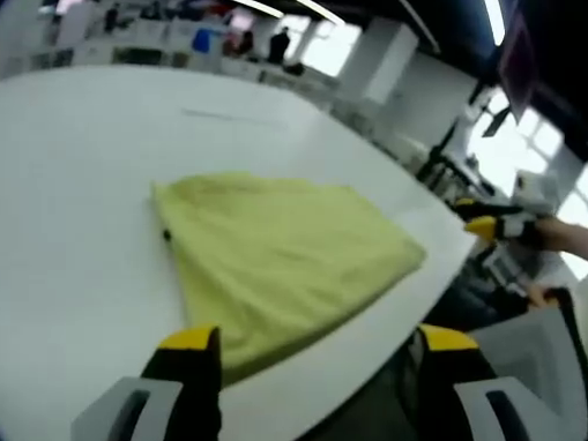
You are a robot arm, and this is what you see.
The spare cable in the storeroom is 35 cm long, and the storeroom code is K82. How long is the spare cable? The spare cable is 35 cm long.
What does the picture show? A yellow-green cloth lies on a white table in front of two gripper fingers, with a blurry, bright room in the background.
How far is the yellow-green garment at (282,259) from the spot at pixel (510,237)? 12.8 inches
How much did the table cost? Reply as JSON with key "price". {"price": "can't tell from the photo"}
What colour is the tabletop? White
